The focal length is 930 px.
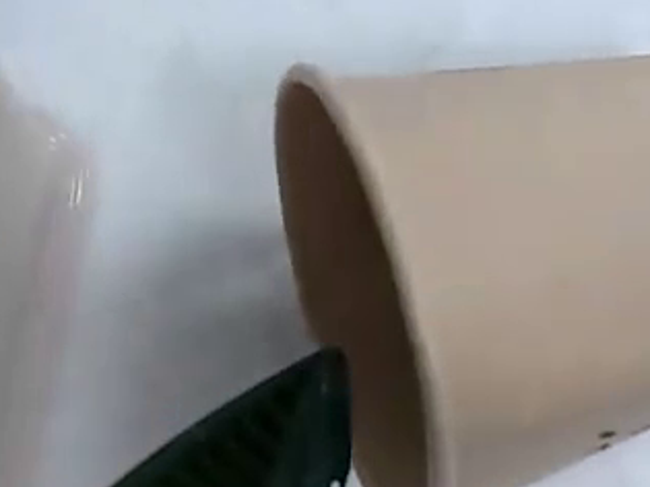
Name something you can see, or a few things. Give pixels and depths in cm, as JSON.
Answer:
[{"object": "fallen cup", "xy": [613, 254], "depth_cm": 11.7}]

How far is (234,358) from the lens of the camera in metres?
0.18

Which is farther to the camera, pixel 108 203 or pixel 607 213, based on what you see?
pixel 108 203

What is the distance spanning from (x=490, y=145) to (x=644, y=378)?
0.124 feet

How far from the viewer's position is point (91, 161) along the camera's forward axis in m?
0.20

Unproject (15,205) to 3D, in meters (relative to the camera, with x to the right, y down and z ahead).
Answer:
(-0.055, -0.007, 0.171)

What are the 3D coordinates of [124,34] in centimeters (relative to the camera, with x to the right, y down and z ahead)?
(-4.2, -4.5, 20.3)

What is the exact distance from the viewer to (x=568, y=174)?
118mm

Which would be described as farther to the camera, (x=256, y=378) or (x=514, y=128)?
(x=256, y=378)

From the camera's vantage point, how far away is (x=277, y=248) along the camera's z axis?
0.621 ft

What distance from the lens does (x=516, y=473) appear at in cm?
12.2

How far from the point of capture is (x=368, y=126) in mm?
116

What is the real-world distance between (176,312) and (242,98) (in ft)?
0.16

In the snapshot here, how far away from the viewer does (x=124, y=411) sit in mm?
180

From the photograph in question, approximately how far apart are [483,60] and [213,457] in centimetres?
12.1

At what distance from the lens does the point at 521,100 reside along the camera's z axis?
0.13 meters

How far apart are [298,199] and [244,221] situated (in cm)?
2.8
